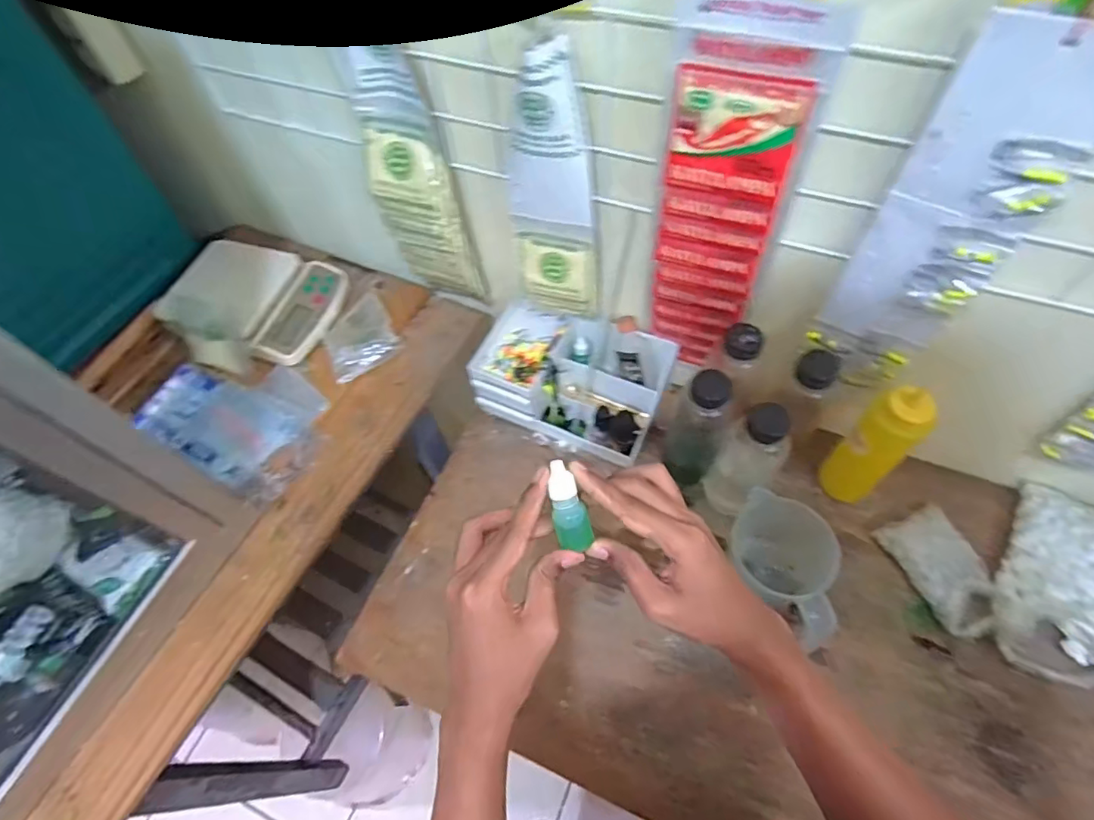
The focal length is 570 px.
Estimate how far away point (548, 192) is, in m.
0.555
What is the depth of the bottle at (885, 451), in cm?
62.6
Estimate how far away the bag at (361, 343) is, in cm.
74.7
